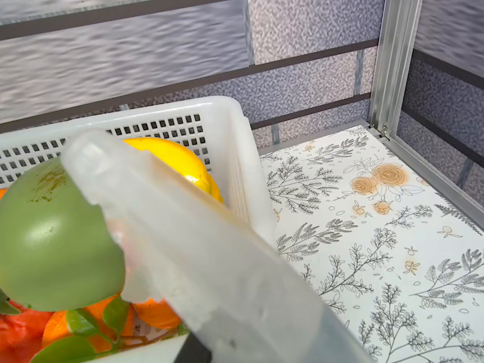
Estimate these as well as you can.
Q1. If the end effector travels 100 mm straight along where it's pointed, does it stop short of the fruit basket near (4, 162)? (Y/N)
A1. Y

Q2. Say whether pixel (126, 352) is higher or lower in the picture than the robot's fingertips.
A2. lower

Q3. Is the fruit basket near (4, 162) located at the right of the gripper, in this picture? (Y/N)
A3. N

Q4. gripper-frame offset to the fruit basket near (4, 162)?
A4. 306 mm to the left, then 57 mm down, then 221 mm forward

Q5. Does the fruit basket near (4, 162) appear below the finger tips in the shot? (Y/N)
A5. N

